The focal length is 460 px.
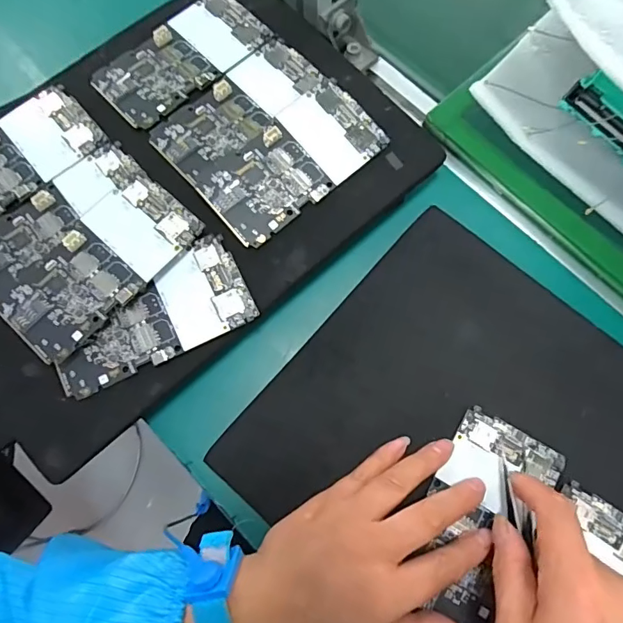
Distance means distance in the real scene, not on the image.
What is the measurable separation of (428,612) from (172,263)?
26.5cm

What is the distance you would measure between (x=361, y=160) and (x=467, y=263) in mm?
107

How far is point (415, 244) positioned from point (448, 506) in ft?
0.587

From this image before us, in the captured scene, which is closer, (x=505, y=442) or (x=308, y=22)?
(x=505, y=442)

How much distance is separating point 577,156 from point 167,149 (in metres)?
0.295

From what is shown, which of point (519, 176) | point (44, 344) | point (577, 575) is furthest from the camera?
point (519, 176)

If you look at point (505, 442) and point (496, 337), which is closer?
point (505, 442)

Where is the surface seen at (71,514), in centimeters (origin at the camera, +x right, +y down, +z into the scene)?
(-50.4, 42.7, 94.2)

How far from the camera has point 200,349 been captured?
30.0cm

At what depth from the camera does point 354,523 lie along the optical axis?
25.6 cm

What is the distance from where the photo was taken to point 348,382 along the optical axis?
1.030 ft

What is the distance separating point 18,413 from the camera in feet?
0.966

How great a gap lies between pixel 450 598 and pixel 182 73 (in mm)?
403

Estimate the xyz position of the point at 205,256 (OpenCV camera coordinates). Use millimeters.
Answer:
(-72, -38, 310)

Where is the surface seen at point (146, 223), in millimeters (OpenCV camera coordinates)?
(-111, -59, 307)

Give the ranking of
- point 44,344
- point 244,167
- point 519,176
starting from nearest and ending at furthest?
point 44,344 → point 244,167 → point 519,176

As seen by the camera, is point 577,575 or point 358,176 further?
point 358,176

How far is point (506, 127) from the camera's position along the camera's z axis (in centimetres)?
33.2

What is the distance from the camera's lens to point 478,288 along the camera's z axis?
0.331m

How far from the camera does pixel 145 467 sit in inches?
39.26

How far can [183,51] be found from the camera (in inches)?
13.95

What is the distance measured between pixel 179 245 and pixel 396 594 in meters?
0.243

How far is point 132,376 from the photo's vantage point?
293mm
